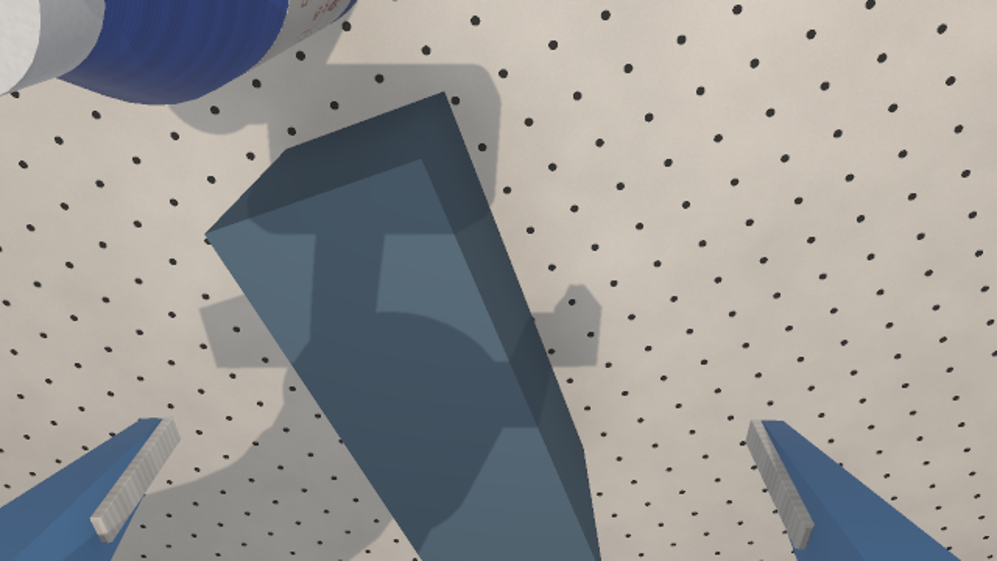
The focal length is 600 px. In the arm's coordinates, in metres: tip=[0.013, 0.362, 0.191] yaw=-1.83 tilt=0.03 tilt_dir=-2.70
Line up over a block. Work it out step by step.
Block: pixel (416, 335)
Spot straight below the gripper: (481, 165)
Gap right in the image ≈ -0.018 m
Gap up in the image ≈ -0.027 m
Image right, in the arm's axes = (cos(yaw), sin(yaw)) = (cos(-1.83), sin(-1.83)) = (-0.256, -0.967)
Image up, in the arm's axes = (-sin(yaw), cos(yaw)) = (0.967, -0.256)
Move = gap right · image right + gap up · image up = -0.018 · (-0.256, -0.967) + (-0.027) · (0.967, -0.256) = (-0.022, 0.024) m
Target = tip + move = (0.013, 0.362) + (-0.022, 0.024) = (-0.009, 0.386) m
Distance to move = √((-0.022)² + 0.024²) = 0.033 m
Already lined up (within 0.02 m)? 0.033 ≥ 0.02, so no
